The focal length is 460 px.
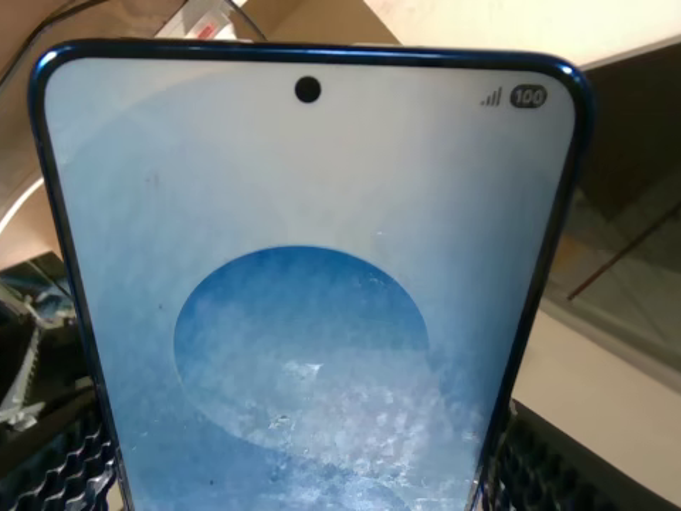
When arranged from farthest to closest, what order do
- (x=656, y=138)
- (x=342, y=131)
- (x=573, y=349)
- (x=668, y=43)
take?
(x=573, y=349)
(x=656, y=138)
(x=668, y=43)
(x=342, y=131)

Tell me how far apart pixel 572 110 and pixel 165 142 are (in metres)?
0.057

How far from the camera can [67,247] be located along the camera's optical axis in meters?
0.069

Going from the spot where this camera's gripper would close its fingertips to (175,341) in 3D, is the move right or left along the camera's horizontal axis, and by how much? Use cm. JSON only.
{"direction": "left", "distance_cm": 2.0}

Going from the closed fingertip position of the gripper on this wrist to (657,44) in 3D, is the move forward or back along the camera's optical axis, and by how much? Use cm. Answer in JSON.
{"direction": "forward", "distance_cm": 36.3}

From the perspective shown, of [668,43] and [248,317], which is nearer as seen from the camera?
[248,317]

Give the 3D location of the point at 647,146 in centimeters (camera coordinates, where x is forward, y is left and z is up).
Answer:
(99.6, -63.4, 22.5)

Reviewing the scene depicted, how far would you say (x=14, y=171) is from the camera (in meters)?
0.472

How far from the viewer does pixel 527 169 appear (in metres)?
0.068

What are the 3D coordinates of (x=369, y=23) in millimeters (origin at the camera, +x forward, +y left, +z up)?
(909, -55, 456)

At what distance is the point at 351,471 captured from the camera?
0.090m

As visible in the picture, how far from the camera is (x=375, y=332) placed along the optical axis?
78 millimetres

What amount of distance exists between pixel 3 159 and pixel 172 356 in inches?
18.97

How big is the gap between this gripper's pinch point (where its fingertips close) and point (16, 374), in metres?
0.343

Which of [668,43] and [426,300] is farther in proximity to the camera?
[668,43]

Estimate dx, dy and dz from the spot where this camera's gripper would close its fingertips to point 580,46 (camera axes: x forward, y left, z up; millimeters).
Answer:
(446, -280, 272)

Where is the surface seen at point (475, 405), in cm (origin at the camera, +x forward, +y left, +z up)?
(8.5, -2.4, -2.7)

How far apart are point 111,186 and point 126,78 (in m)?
0.016

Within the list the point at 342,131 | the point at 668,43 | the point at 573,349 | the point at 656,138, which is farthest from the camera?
the point at 573,349

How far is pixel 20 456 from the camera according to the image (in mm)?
63

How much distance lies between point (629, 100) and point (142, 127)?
1.126 metres

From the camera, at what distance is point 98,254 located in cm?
7.0

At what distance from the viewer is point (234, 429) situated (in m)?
0.085

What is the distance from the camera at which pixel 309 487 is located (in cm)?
9.2

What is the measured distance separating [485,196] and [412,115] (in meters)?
0.017

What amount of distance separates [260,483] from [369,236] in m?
0.056

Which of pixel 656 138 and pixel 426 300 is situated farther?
pixel 656 138
